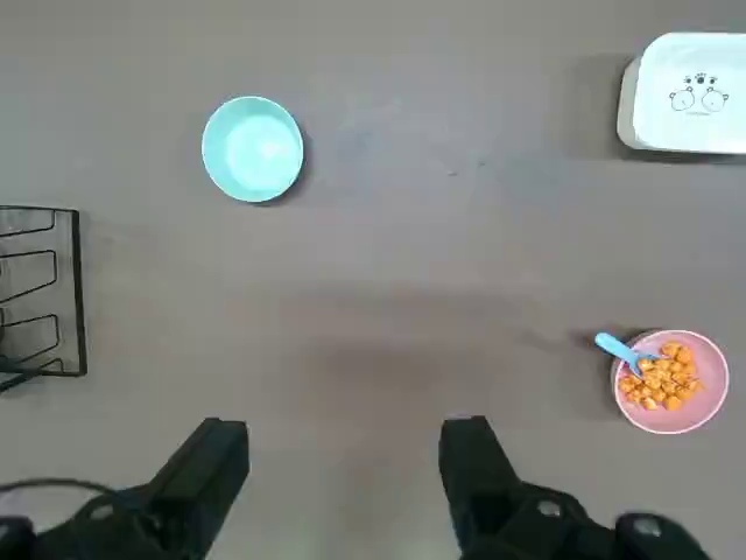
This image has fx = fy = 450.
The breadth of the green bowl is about 11.9 cm.
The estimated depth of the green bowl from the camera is 56.3 cm.
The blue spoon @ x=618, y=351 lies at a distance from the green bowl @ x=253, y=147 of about 50.2 cm.
